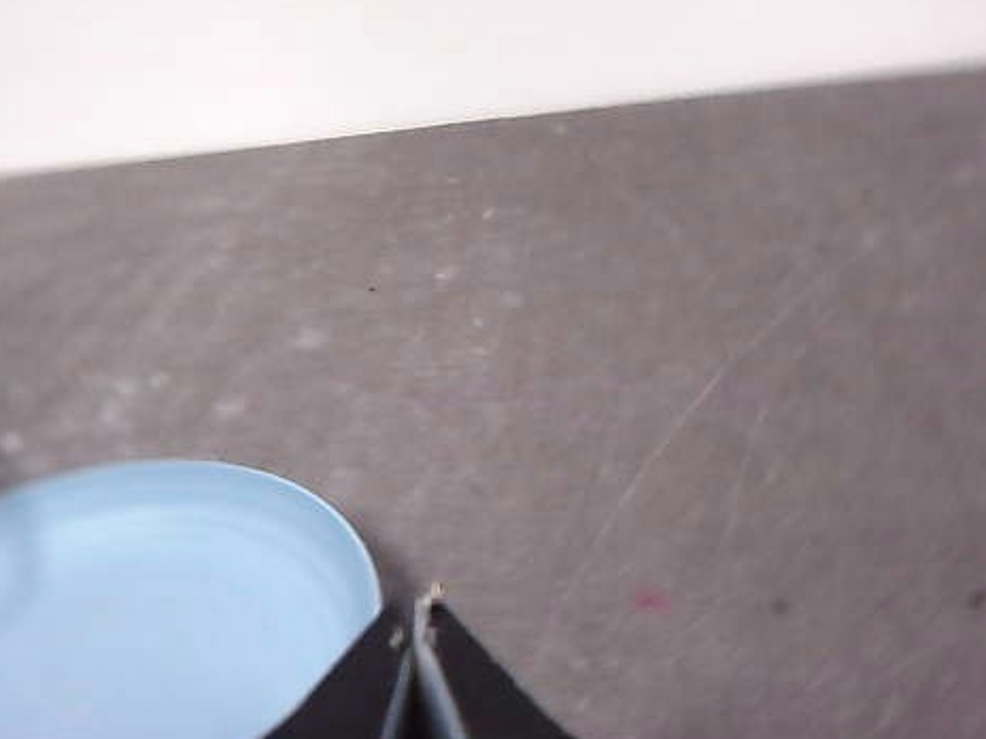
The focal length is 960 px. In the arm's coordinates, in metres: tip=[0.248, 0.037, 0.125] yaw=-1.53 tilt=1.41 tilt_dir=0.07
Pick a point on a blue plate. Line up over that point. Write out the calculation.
Blue plate: at (92, 636)
Spot straight below the gripper: below the image
Error right in the image ≈ -0.127 m
Error up in the image ≈ 0.139 m
Image right, in the arm's axes = (cos(yaw), sin(yaw)) = (cos(-1.53), sin(-1.53)) = (0.041, -0.999)
Image up, in the arm's axes = (-sin(yaw), cos(yaw)) = (0.999, 0.041)
Move = error right × image right + error up × image up = -0.127 × (0.041, -0.999) + 0.139 × (0.999, 0.041) = (0.134, 0.133) m
Target = tip + move = (0.248, 0.037) + (0.134, 0.133) = (0.382, 0.170) m
Length of the move = √(0.134² + 0.133²) = 0.189 m
Lined up before moving (within 0.02 m)? 0.189 ≥ 0.02, so no
